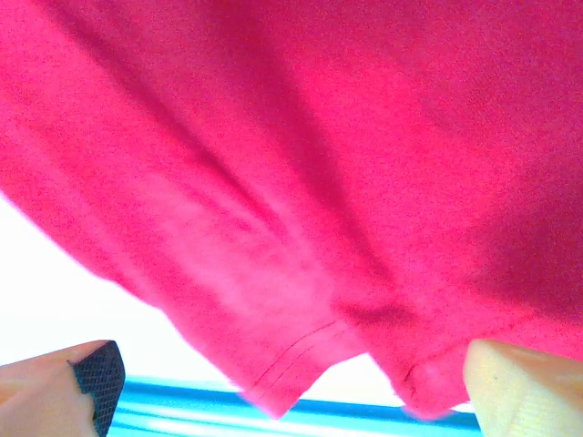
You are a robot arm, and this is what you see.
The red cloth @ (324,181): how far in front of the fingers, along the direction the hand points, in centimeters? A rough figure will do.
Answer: Around 4cm forward.
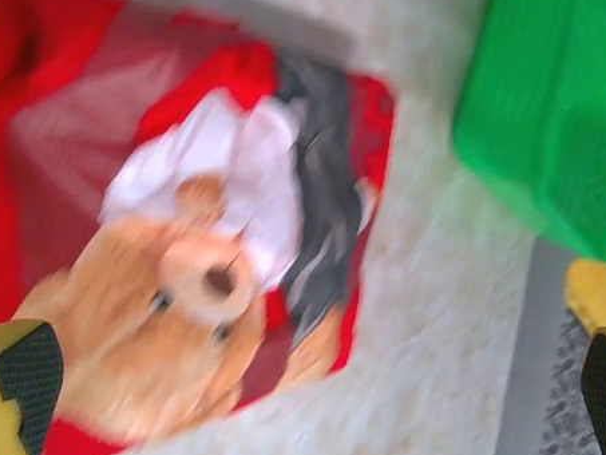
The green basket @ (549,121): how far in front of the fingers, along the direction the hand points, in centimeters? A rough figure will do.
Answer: Around 32cm forward.
